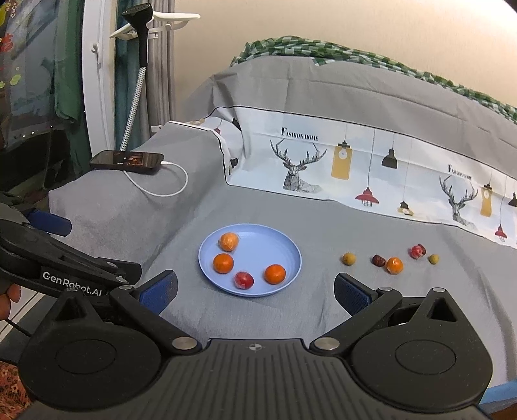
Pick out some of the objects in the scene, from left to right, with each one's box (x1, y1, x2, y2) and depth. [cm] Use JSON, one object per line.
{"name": "black smartphone", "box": [90, 150, 164, 174], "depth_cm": 44.9}
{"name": "white plastic hanger", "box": [110, 11, 200, 40], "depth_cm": 63.7}
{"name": "green curtain", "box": [114, 0, 142, 150], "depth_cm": 78.9}
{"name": "blue round plate", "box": [198, 224, 301, 297], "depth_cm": 50.9}
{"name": "orange tangerine", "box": [213, 253, 234, 274], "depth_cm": 43.2}
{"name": "orange tangerine", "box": [218, 232, 239, 252], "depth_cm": 48.4}
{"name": "red apple", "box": [234, 271, 254, 289], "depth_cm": 40.8}
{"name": "orange tangerine", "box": [264, 264, 286, 285], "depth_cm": 42.3}
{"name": "small yellow-green fruit", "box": [342, 253, 356, 266], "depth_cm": 48.1}
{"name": "orange tangerine", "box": [386, 257, 404, 275], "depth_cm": 45.4}
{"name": "small yellow-green fruit", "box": [428, 254, 439, 265], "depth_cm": 48.1}

